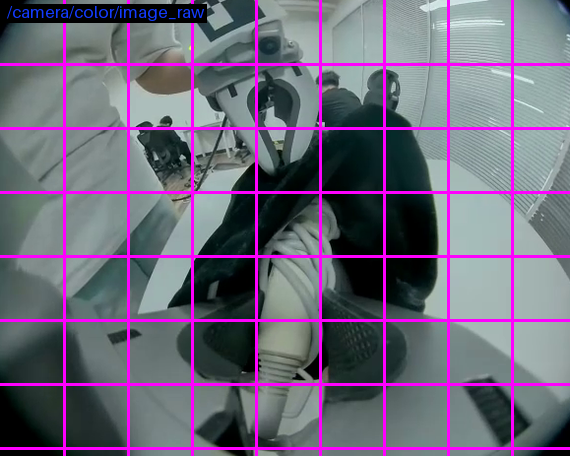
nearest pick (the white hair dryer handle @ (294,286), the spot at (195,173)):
white hair dryer handle @ (294,286)
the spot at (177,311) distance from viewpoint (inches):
2.1
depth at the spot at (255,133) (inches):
4.6
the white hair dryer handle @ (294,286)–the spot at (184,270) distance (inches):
6.5
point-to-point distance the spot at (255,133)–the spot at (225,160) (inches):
110.6
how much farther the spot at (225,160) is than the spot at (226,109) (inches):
92.9
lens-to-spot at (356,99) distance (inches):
31.5
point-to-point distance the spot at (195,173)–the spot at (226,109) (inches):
104.5
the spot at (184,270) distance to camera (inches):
6.9
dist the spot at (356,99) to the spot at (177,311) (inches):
52.7
